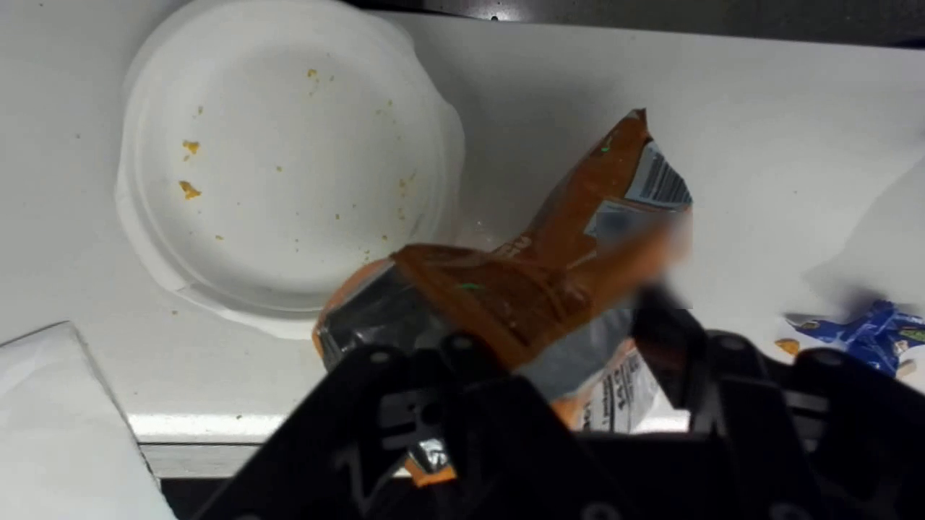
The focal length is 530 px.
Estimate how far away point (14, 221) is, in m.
0.231
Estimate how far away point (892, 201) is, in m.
0.265
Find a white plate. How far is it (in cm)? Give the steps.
Location: (284, 81)
Edges: (122, 151), (458, 182)
Span in pixels = sqrt((458 - 122)**2 + (182 - 151)**2) = 337 px
True span ~ 13.9 cm
Depth = focal length * true span / span in pixels = 530 * 13.9 / 337 = 21.9 cm
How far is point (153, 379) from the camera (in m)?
0.249
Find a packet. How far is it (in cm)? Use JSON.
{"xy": [569, 316], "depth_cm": 15.1}
